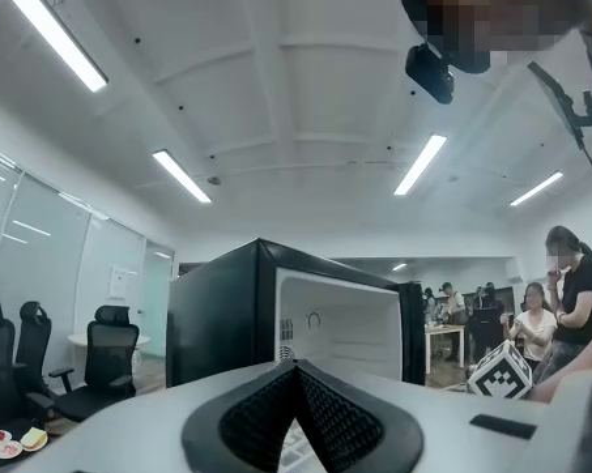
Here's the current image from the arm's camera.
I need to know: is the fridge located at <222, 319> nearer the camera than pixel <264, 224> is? yes
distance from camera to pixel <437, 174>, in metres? About 3.314 m from the camera.
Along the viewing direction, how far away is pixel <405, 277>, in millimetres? 4300 mm from the camera.
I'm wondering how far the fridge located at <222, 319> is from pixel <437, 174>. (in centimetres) Best guess: 438.2 cm.
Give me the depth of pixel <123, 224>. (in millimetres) Pixel <123, 224> sits about 2611 mm away.
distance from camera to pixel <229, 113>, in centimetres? Around 258.9 cm.
